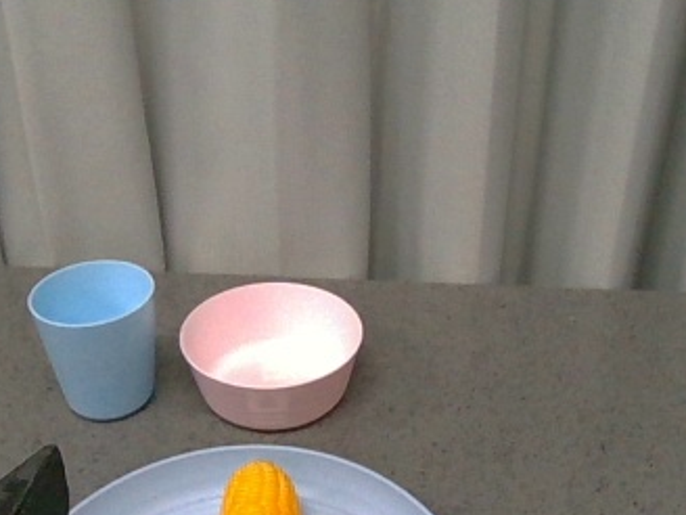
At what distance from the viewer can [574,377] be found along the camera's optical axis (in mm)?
585

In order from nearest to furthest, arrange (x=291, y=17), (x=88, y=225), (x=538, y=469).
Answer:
(x=538, y=469) < (x=291, y=17) < (x=88, y=225)

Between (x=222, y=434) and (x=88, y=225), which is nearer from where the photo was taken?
(x=222, y=434)

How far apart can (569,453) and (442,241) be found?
232mm

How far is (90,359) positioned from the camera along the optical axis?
50.7 centimetres

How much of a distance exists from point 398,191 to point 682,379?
0.861ft

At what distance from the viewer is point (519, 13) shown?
0.603 meters

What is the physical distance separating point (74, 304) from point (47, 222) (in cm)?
16.5

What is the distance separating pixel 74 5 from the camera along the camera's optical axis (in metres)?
0.593

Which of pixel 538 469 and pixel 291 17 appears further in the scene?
pixel 291 17

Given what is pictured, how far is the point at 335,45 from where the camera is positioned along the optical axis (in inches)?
24.17

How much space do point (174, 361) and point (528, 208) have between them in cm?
32.1

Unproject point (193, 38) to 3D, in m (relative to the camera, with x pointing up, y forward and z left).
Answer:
(0.161, 0.617, 0.111)

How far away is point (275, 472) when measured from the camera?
440mm

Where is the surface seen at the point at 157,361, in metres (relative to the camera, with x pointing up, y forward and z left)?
(-0.075, 0.600, 0.134)

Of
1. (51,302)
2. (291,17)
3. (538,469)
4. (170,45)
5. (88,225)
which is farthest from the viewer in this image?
(88,225)

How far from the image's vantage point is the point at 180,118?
65.4 centimetres

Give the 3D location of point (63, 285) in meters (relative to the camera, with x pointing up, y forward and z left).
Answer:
(-0.019, 0.547, 0.185)

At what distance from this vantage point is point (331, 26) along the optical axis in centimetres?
60.5

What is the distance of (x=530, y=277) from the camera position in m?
0.741

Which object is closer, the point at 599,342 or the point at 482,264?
the point at 599,342

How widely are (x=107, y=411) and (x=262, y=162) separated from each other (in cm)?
22.8

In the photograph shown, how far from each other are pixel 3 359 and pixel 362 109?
0.328 metres
